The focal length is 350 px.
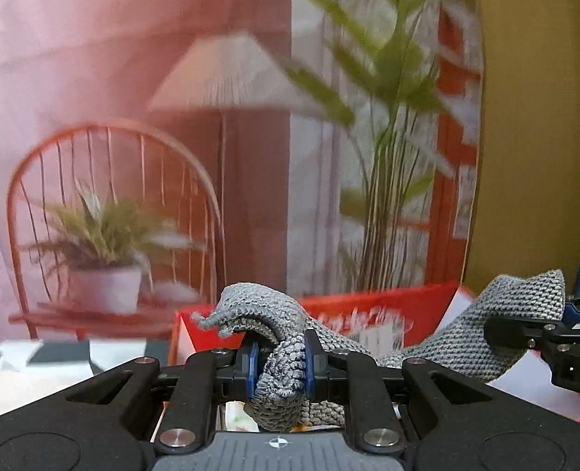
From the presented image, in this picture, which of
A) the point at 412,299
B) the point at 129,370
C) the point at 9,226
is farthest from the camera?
the point at 9,226

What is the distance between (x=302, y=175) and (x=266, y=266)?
0.176 m

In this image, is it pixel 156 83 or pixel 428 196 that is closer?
pixel 156 83

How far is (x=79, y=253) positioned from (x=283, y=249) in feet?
1.213

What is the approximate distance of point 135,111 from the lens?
18.89 inches

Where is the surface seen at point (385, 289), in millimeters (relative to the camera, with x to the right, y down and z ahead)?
(192, 108, 671)

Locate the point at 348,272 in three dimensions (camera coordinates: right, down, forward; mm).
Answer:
(111, 69, 651)

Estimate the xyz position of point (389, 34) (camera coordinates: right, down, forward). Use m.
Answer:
(0.177, -0.356, 0.516)

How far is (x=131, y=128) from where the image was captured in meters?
0.486

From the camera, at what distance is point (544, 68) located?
19.80 inches

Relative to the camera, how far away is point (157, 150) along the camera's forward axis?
1.664ft

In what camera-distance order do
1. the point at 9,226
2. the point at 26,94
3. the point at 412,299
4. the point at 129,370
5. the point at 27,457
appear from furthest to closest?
1. the point at 9,226
2. the point at 26,94
3. the point at 412,299
4. the point at 129,370
5. the point at 27,457

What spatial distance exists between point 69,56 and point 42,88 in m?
0.071

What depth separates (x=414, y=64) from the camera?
540mm

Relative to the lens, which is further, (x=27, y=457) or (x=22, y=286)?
(x=22, y=286)

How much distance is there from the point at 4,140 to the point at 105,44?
0.247 m

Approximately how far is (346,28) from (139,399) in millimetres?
596

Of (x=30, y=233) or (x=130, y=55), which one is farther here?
(x=30, y=233)

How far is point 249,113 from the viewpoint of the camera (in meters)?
0.520

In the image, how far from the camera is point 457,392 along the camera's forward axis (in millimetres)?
76

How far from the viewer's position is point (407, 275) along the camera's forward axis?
668mm

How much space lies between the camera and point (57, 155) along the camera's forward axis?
0.469m

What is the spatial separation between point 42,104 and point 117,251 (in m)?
0.293
